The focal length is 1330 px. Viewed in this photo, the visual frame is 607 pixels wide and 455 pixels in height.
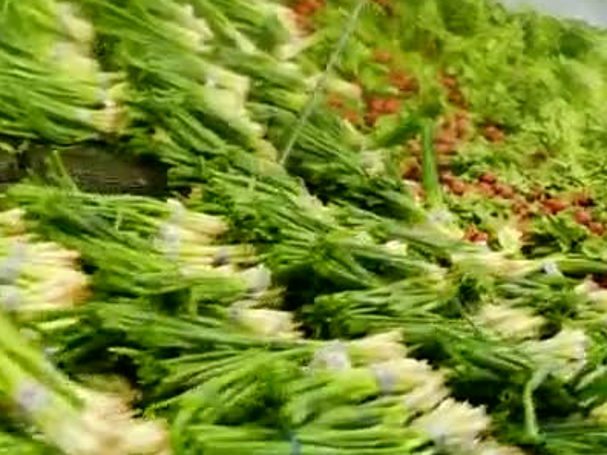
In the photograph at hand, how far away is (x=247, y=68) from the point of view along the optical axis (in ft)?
9.43

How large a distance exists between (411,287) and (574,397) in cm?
33

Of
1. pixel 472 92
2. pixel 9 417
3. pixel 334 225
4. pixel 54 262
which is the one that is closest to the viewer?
pixel 9 417

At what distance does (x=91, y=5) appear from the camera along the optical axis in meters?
2.75

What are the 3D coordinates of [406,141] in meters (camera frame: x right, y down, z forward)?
(0.23, -0.19, 2.95)

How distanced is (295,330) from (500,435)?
36cm

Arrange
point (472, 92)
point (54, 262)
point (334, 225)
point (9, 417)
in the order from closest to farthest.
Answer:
point (9, 417)
point (54, 262)
point (334, 225)
point (472, 92)

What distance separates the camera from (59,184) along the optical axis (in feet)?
7.48

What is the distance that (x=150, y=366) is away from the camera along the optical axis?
6.04 feet

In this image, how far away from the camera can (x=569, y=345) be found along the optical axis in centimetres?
238

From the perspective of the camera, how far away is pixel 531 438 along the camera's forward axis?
2068mm

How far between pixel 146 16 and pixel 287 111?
0.35 m

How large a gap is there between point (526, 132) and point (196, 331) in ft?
4.71

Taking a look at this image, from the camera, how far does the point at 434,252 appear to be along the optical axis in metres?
2.52

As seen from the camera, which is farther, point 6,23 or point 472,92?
point 472,92

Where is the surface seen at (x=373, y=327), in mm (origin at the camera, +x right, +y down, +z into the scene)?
(112, 160, 2160)

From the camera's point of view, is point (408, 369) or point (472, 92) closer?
point (408, 369)

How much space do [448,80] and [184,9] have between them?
2.33 feet

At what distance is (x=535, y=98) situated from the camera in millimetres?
3217

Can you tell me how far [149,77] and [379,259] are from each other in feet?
2.11

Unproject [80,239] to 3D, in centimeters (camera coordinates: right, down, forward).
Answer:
(-35, 2, 209)

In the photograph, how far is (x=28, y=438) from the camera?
5.40 ft

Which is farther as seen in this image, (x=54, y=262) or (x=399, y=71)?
(x=399, y=71)
